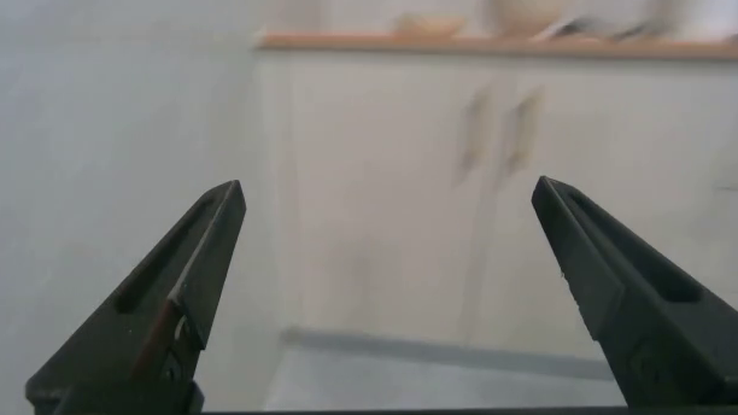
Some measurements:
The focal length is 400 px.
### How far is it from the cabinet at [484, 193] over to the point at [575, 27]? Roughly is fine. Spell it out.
Thirty-eight centimetres

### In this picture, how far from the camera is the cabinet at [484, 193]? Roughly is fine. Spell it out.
Seventy-eight centimetres

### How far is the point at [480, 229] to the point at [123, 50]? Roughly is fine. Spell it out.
Sixty-eight centimetres

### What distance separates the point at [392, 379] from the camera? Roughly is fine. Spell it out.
Ninety-six centimetres

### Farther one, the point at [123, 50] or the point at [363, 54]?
The point at [363, 54]

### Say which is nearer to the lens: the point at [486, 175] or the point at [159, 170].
The point at [159, 170]

